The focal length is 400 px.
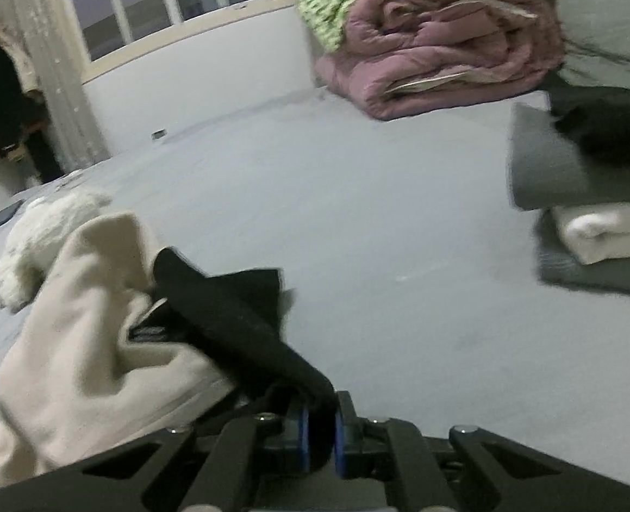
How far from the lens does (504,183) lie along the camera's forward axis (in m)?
0.444

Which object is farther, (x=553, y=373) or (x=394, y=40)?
(x=394, y=40)

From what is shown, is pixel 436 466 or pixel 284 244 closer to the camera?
pixel 436 466

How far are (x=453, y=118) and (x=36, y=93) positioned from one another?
8.034 ft

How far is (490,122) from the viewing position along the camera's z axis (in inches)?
25.69

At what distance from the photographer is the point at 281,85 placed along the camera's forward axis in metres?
2.302

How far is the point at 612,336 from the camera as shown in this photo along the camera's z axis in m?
0.224

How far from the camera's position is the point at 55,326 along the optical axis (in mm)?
230

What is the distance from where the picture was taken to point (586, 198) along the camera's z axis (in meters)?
0.242

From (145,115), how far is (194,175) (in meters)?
1.915

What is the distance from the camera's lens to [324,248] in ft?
1.345

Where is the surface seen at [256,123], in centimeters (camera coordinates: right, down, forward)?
(-16.0, -37.0, 107.4)

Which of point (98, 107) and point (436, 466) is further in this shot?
point (98, 107)

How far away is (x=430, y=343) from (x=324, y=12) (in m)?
0.870

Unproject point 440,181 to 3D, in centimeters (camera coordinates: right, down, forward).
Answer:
(15.5, -9.5, 48.4)

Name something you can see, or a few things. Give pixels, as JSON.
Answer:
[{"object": "black garment", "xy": [236, 316]}]

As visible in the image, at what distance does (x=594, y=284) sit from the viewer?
26.4 cm

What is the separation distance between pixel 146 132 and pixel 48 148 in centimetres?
69.7
